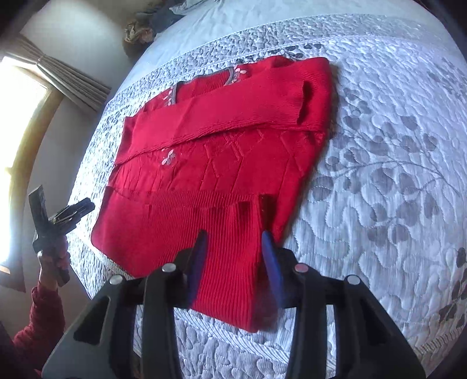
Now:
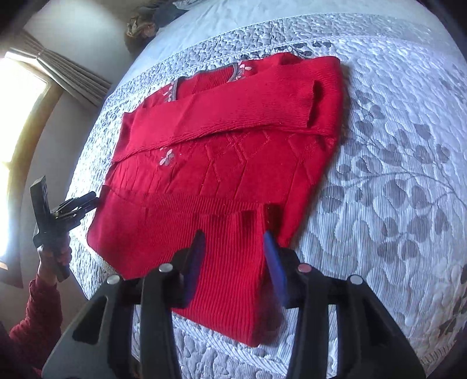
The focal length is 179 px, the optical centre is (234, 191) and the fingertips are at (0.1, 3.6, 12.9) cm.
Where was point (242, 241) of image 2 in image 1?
[239, 230]
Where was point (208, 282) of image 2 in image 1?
[208, 274]
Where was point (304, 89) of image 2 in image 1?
[294, 89]
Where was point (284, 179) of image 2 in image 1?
[277, 172]
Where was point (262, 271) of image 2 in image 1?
[258, 259]
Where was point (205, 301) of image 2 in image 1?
[206, 292]
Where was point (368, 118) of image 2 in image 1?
[355, 113]
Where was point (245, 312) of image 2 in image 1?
[244, 299]
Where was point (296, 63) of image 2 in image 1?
[288, 65]
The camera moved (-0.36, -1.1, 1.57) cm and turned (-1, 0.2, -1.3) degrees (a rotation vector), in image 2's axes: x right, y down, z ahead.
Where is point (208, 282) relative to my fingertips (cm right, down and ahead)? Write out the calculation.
In image 1: (208, 274)
Lens distortion: too large to triangulate
Estimated depth ≈ 16.2 cm
Right of the camera ≈ -2.6 cm
Down from the camera ≈ 9.2 cm
From the fingertips = (right, down, depth) - fingertips = (-2.6, 9.2, 16.2) - (0.1, 3.6, 12.9) = (-2.7, 5.6, 3.3) cm
Between the fingers? no
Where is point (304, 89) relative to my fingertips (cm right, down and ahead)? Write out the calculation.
In image 1: (294, 89)
Lens distortion: too large to triangulate
Estimated depth ≈ 19.0 cm
Right of the camera ≈ 9.0 cm
Down from the camera ≈ -13.2 cm
From the fingertips = (right, down, depth) - fingertips = (9.0, -13.2, 19.0) - (0.1, 3.6, 12.9) = (8.9, -16.8, 6.1) cm
Between the fingers? no
